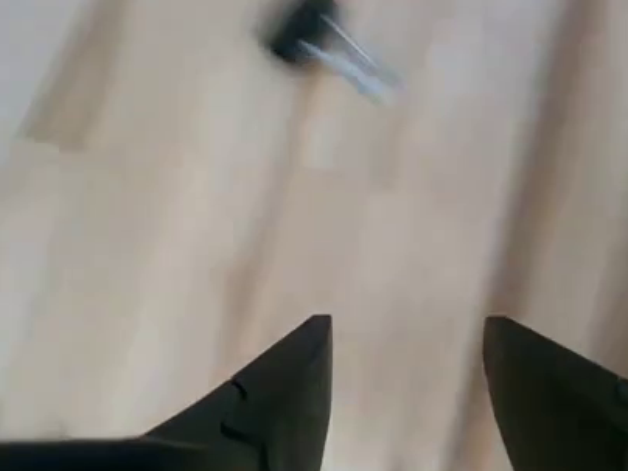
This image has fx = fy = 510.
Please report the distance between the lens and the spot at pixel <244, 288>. The camera is 204 mm from the spot at pixel <244, 288>.
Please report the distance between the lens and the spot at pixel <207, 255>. The camera is 209 mm from the spot at pixel <207, 255>.
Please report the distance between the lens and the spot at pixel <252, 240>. The camera is 207 mm from the spot at pixel <252, 240>.
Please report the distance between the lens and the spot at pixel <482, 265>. The camera is 189 mm from the spot at pixel <482, 265>.
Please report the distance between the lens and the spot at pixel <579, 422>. The camera is 63 mm from the spot at pixel <579, 422>.
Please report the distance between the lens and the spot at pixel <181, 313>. The camera is 207 mm from the spot at pixel <181, 313>.
